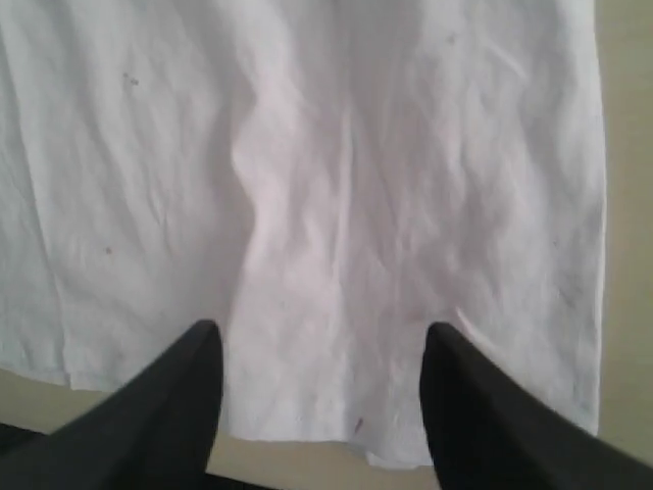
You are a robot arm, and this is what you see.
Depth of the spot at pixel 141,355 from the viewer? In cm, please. Roughly 32.4 centimeters.
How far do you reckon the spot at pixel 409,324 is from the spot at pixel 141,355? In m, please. Roughly 0.179 meters.
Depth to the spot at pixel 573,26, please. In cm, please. Roughly 20.0 centimeters.
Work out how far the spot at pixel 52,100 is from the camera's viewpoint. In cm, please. Roughly 31.9 centimeters.
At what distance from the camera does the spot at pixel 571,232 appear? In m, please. Roughly 0.213 meters.
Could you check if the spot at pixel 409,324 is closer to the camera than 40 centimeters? Yes.
